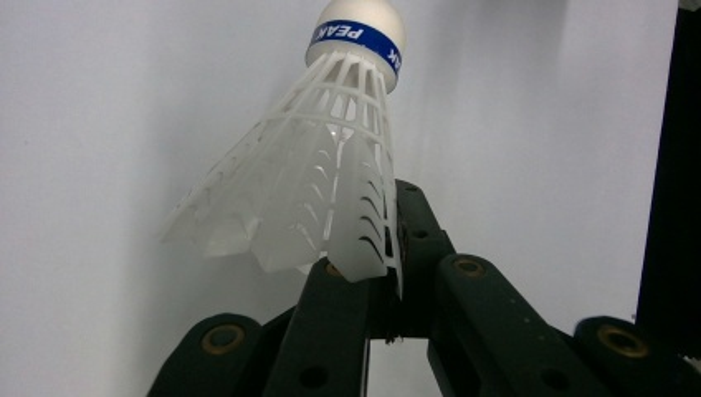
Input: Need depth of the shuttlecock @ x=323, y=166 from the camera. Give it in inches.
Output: 3.2 inches.
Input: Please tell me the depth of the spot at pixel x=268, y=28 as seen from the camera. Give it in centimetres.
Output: 18.2 centimetres.
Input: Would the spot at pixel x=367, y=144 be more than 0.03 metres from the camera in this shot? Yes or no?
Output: Yes.
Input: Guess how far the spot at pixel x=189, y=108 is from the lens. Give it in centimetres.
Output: 18.1 centimetres.
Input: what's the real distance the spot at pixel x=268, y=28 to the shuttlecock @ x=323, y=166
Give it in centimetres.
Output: 13.3 centimetres.
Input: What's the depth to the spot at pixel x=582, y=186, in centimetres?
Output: 18.7 centimetres.
